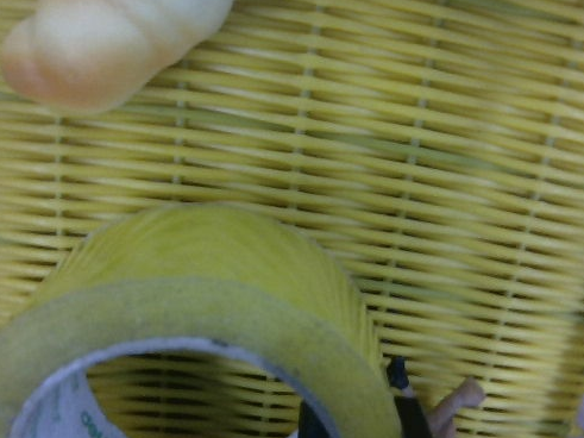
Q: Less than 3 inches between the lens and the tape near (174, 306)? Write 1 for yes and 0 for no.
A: 0
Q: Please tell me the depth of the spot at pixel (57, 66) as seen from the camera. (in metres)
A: It's about 0.13 metres away.
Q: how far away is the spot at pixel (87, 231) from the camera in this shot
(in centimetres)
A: Estimated at 17 centimetres.
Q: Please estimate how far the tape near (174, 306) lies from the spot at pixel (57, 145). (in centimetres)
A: Just about 8 centimetres.
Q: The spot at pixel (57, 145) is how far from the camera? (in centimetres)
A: Approximately 16 centimetres.
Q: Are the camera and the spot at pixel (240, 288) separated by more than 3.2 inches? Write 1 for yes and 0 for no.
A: 1
